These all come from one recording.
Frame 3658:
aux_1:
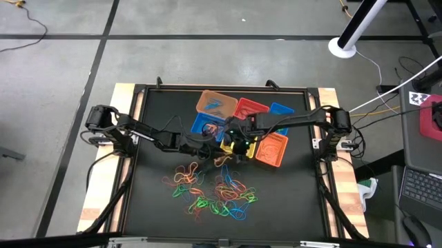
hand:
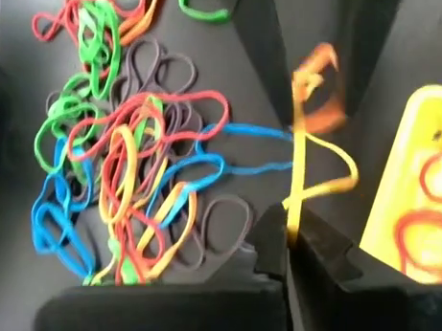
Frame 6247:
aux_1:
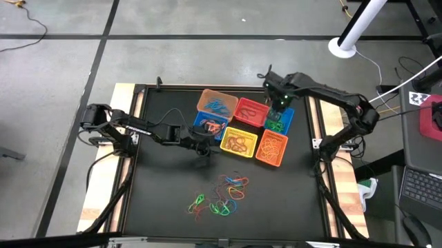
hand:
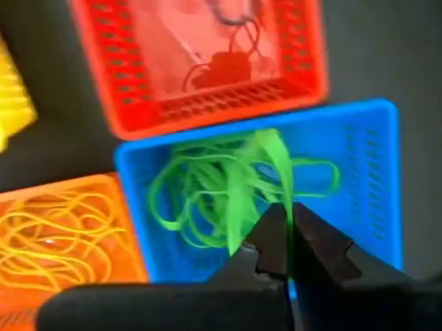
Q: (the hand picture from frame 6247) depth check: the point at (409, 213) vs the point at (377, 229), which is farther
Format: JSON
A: {"value": "point at (409, 213)"}
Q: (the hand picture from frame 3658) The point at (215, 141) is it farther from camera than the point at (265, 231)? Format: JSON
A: {"value": true}
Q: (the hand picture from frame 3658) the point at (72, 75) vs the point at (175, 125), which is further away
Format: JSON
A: {"value": "point at (72, 75)"}
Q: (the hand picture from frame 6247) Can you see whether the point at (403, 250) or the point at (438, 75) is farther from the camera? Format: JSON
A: {"value": "point at (403, 250)"}
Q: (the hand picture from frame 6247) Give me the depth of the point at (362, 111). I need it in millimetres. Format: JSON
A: {"value_mm": 162}
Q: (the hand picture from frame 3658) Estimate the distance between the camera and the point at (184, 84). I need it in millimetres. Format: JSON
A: {"value_mm": 239}
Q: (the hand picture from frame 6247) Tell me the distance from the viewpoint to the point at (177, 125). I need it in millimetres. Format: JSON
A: {"value_mm": 165}
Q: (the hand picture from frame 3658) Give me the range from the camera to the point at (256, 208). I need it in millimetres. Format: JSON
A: {"value_mm": 210}
